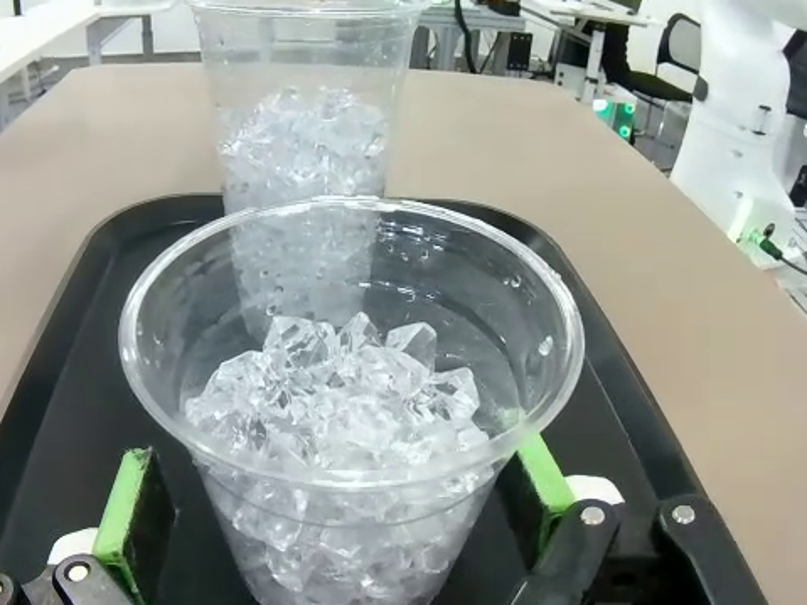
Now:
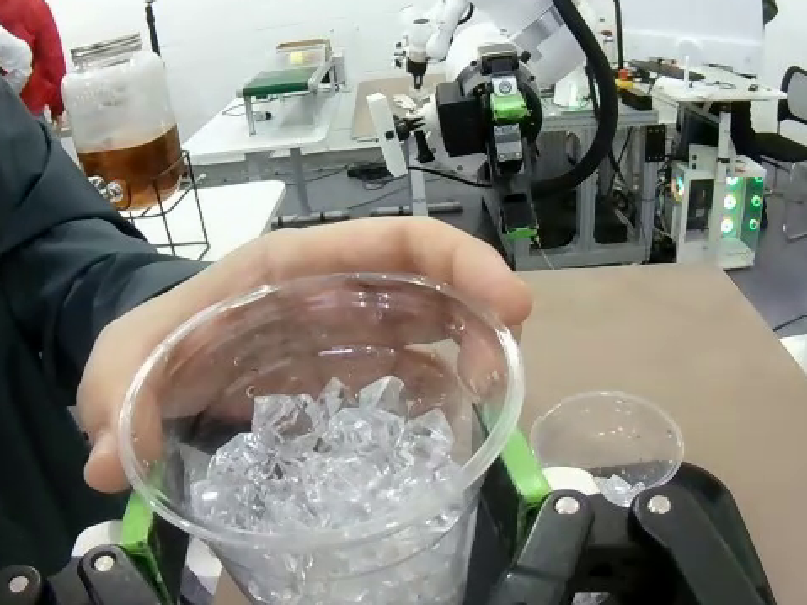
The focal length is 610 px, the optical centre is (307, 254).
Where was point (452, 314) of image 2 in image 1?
moved
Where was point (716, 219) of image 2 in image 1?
hidden
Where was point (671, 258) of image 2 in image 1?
hidden
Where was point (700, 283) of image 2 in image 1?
[534, 90]
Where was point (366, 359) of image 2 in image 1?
moved
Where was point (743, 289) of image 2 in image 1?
hidden
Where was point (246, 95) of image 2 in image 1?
out of view
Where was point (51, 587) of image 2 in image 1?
on the gripper
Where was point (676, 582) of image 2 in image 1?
on the gripper
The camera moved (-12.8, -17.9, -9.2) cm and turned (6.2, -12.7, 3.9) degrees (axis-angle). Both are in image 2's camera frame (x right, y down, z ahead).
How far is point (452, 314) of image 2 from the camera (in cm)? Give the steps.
Same point in image 1: it moved, so can't triangulate
Estimated depth ≈ 14.5 cm
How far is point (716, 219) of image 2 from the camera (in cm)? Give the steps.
Same point in image 1: hidden, so can't triangulate
Estimated depth ≈ 215.9 cm
